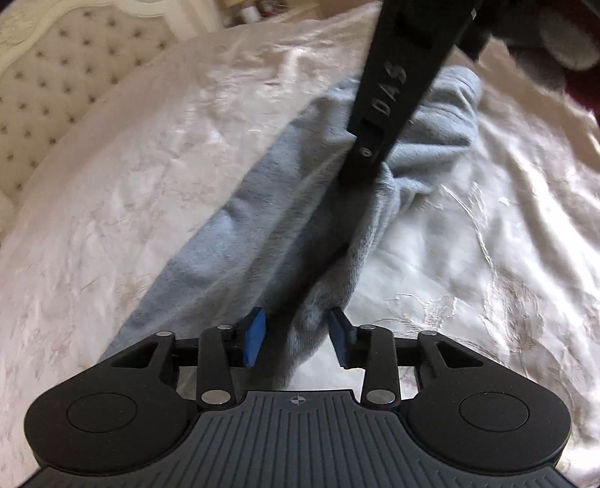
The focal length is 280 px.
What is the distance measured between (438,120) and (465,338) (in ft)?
0.530

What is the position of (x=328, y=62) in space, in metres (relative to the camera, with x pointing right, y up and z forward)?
(0.051, 0.315, 0.386)

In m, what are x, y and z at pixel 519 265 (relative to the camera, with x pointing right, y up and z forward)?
(0.152, -0.009, 0.147)

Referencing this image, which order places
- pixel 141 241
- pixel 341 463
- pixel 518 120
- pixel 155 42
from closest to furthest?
pixel 341 463
pixel 518 120
pixel 141 241
pixel 155 42

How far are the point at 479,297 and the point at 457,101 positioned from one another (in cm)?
17.9

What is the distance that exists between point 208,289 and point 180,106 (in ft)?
1.927

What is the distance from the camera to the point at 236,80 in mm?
526

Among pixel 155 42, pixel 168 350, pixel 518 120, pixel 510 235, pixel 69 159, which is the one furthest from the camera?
pixel 155 42

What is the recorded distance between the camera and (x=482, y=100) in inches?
9.00

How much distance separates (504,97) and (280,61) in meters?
0.433

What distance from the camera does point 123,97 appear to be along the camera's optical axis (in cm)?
97.6

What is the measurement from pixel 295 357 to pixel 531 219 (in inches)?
7.52

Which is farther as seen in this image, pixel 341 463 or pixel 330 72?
pixel 330 72

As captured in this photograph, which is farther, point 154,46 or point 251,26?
point 154,46

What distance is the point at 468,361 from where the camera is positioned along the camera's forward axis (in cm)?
7.2

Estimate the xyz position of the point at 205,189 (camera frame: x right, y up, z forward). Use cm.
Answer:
(-11.6, 7.8, 33.0)

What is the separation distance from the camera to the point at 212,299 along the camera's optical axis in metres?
0.223

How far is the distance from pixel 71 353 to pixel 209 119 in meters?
0.454

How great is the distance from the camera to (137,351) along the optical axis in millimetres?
79

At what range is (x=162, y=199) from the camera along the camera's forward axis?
0.363m

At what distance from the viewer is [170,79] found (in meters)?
0.860

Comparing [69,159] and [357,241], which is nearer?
[357,241]

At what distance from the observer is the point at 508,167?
178 mm
